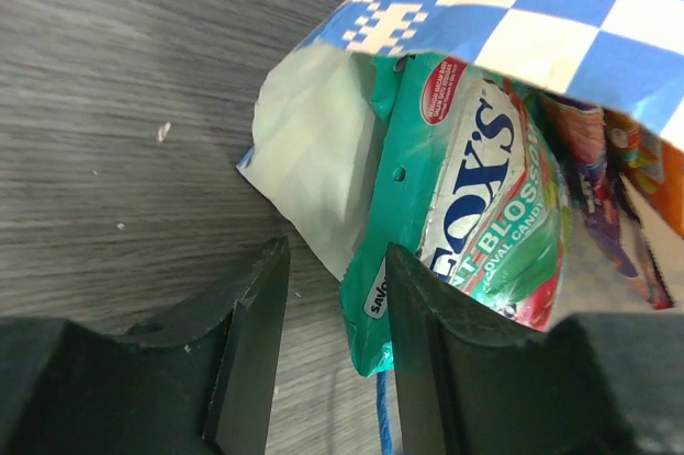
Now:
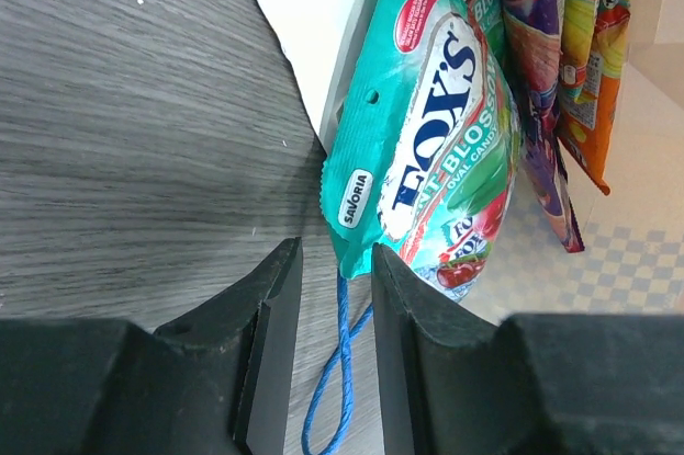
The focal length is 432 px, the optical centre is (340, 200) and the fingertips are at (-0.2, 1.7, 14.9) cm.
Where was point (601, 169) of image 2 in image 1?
[679, 220]
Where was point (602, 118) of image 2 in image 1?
[671, 171]
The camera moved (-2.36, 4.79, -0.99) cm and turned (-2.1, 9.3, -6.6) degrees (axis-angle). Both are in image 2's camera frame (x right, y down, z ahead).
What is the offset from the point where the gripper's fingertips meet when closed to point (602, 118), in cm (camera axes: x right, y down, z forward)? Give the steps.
Same point in image 1: (671, 171)
Lens distortion: small
Corrected for the turn = (671, 171) rotated by (2.1, -9.3, 6.6) degrees = (574, 189)
Disparity in y = 189 - 118 = 71 px
Pixels from centre = 189 - 200 = -11 px
Depth = (focal length · move down - pixels from centre · move ahead) / disparity = (432 · 4.79 - (-11) · (-0.99)) / 71 = (2069.28 - 10.89) / 71 = 2058.39 / 71 = 29.0 cm
Right of the camera ≈ 17.8 cm
Down from the camera ≈ -5.5 cm
From the fingertips = (right, down, depth) - fingertips = (17.8, -5.5, 29.0) - (-0.2, 1.7, 14.9) = (18.0, -7.2, 14.1) cm
Would closing now pinch that exact spot? no
